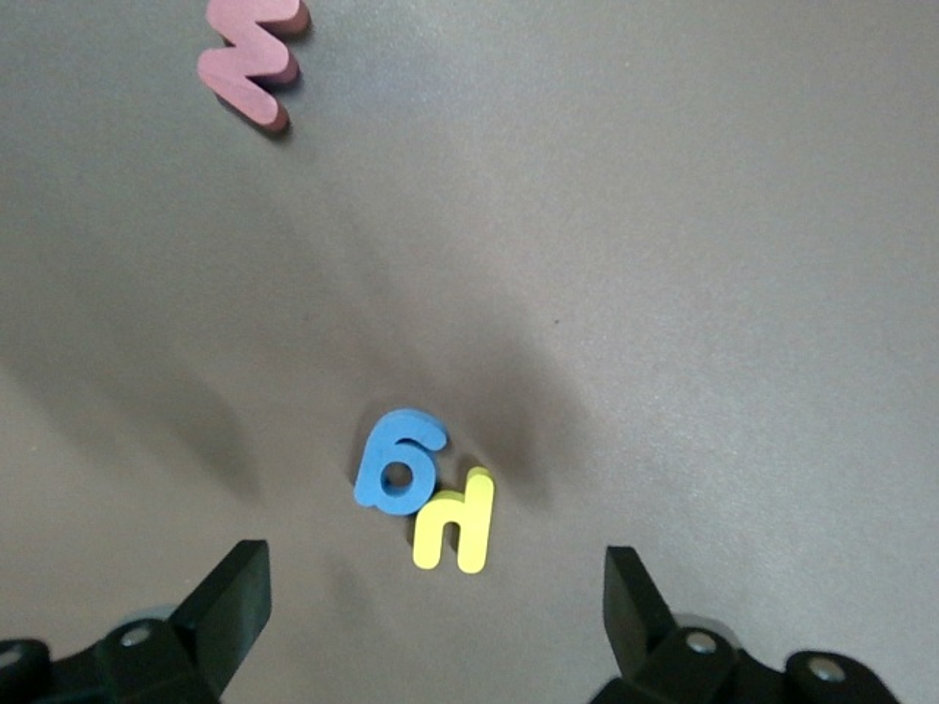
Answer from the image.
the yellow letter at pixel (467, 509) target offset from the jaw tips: 0.008 m right / 0.015 m up / 0.010 m forward.
